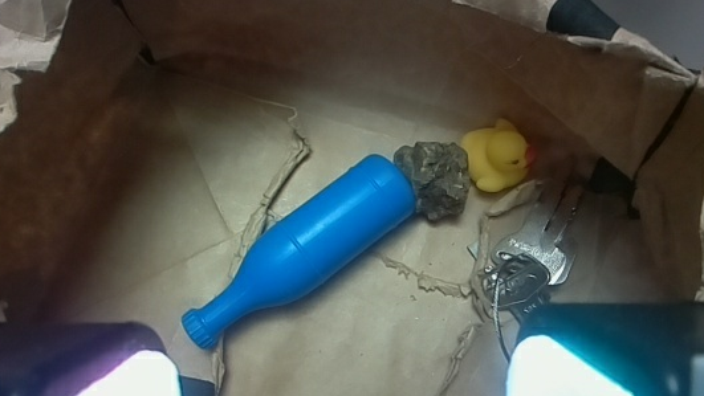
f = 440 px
width of the yellow duck in scene = 2.7 centimeters
width of the dark lumpy rock in scene = 2.6 centimeters
width of the blue bottle in scene = 3.1 centimeters
the blue bottle major axis length = 10.9 centimeters
the yellow duck observed depth = 19.2 centimeters
